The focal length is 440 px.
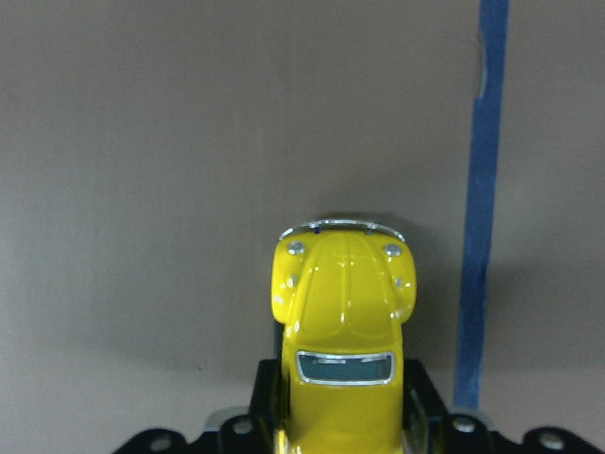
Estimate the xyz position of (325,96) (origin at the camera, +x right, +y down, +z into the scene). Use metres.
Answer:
(0.007, -0.046, 0.157)

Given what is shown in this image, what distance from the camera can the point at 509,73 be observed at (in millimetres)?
156

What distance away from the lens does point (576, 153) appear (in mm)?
159

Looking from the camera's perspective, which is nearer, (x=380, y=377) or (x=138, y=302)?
(x=380, y=377)

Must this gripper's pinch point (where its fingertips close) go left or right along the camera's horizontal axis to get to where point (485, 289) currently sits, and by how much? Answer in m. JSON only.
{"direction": "right", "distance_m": 0.056}

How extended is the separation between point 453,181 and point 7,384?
189 millimetres

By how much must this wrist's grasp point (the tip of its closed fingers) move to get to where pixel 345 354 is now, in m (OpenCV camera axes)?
(0.000, -0.018, -0.023)

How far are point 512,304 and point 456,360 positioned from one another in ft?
0.101

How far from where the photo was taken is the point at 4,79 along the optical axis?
0.156m

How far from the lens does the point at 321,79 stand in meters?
0.156

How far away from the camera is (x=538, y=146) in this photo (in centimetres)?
15.9

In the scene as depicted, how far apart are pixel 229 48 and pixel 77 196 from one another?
3.04 inches

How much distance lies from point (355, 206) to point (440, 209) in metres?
0.031

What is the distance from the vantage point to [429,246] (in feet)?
0.538

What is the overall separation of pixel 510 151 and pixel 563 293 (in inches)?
2.30

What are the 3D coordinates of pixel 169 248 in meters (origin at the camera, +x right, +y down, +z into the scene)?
(-0.051, 0.008, 0.164)

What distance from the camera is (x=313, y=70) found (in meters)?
0.156

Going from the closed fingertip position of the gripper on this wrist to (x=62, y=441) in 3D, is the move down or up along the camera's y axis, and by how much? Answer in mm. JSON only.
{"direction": "down", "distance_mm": 28}

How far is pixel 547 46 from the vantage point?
0.154 metres

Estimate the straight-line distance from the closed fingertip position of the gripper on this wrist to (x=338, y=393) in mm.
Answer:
28

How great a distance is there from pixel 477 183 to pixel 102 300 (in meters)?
0.148

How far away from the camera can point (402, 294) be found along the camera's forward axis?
0.146m

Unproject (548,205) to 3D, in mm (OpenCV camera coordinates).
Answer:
(90, -8, 162)

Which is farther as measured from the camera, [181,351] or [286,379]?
[181,351]
